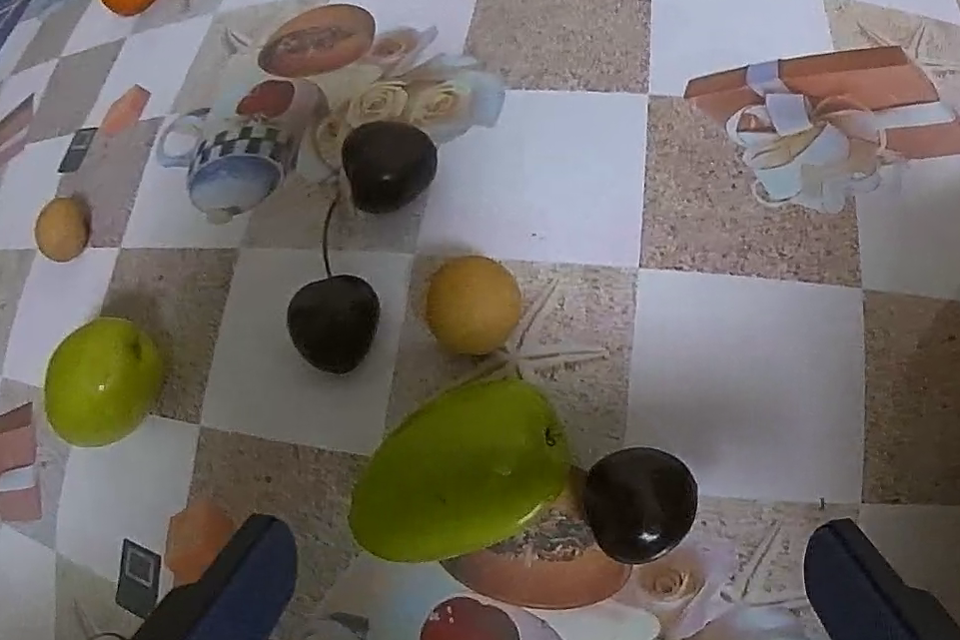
[request] If the green mango seen at 461,471 is tapped gently on its right side as the camera sees it, so it shifts a bit, are the green apple seen at 101,381 and the green mango seen at 461,471 further apart or closer together afterwards?
A. closer together
B. further apart
[reply] A
[request] Suppose the image is rotated 180 degrees. Which of the green apple seen at 101,381 or the dark plum seen at 640,503 would end up nearer the bottom edge?
A. the dark plum
B. the green apple
[reply] B
[request] To nest the green mango seen at 461,471 onto the green apple seen at 101,381, which horizontal direction must the green mango seen at 461,471 move as the camera sees it: right or left?
A. left
B. right
[reply] A
